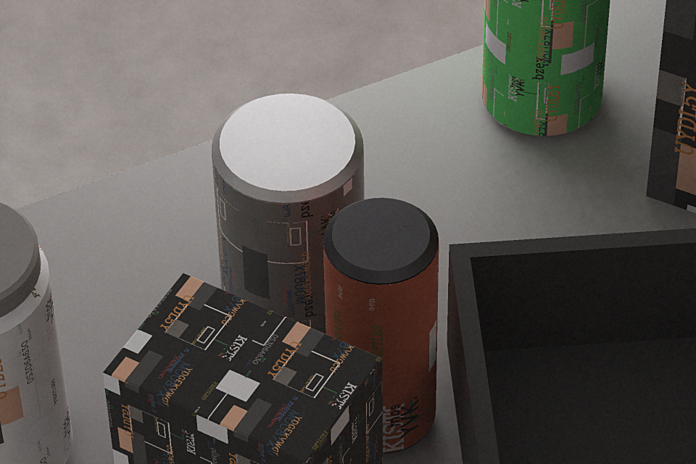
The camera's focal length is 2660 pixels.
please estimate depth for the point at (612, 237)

1.3 m

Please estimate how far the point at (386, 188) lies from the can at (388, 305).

0.2 m

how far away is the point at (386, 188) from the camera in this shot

1.4 m

